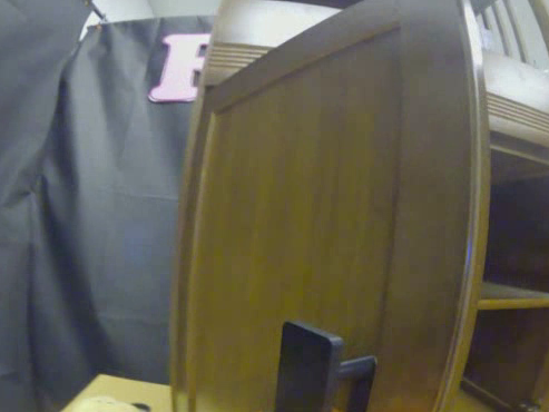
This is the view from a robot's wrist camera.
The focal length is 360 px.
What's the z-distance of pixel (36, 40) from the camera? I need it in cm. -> 61.9
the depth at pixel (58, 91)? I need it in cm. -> 60.1
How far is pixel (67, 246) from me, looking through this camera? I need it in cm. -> 53.8
